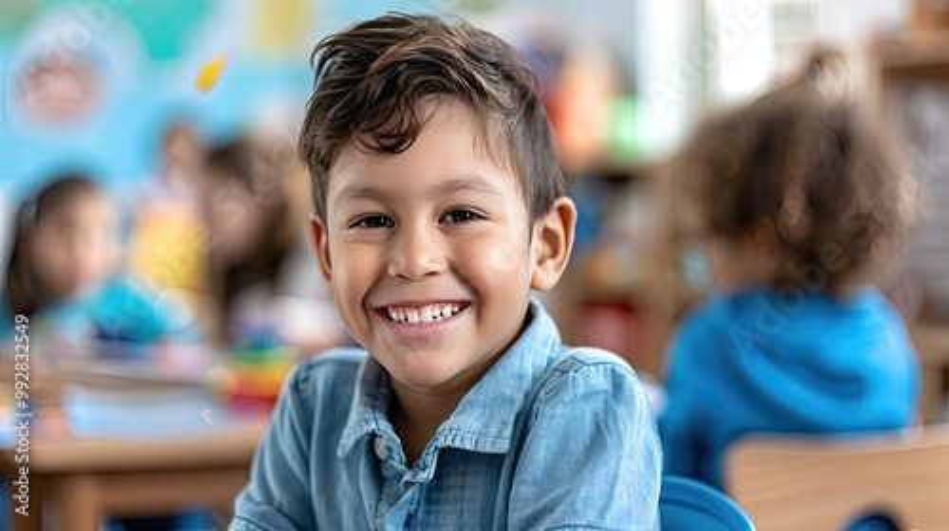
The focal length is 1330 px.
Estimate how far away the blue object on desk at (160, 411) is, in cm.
181.2
